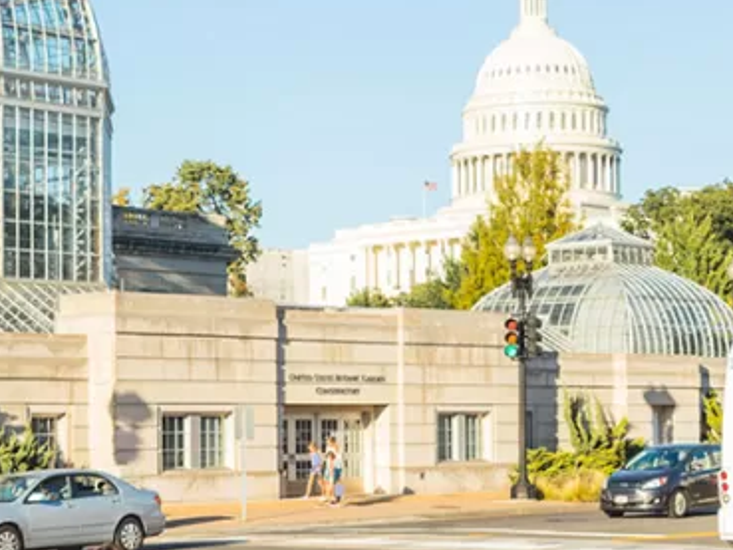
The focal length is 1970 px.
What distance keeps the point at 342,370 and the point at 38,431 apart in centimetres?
968

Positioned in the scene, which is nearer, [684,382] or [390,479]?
[390,479]

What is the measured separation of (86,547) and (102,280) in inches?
940

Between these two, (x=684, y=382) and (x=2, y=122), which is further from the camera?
(x=684, y=382)

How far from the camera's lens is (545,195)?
255ft

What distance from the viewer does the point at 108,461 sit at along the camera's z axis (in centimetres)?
4368

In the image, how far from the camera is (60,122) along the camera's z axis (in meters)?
53.7

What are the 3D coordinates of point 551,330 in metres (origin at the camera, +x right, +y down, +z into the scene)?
(6.11, 1.85, 66.15)

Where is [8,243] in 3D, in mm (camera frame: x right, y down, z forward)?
(-9529, -844, 51881)

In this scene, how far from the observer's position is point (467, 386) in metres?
53.7

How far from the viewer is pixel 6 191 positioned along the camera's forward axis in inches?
2043

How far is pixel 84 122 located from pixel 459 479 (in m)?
14.3

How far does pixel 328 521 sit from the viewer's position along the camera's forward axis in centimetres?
4024

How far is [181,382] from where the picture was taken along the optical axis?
4560 cm

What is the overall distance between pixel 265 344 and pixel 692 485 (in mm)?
11248

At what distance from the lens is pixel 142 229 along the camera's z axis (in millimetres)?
73418

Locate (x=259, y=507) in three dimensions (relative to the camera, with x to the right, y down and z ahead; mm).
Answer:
(-2456, 5269, 44617)

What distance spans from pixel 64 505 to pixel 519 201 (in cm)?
5067

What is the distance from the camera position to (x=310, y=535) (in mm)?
35932

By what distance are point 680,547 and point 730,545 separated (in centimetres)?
110
